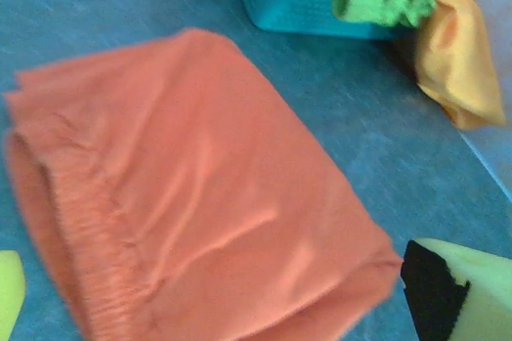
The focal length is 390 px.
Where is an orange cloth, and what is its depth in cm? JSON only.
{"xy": [194, 224], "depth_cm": 28.7}
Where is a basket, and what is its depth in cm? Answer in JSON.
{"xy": [283, 2], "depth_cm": 44.2}
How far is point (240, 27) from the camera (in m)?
0.494
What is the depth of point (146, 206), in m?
0.277
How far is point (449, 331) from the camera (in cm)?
7.7
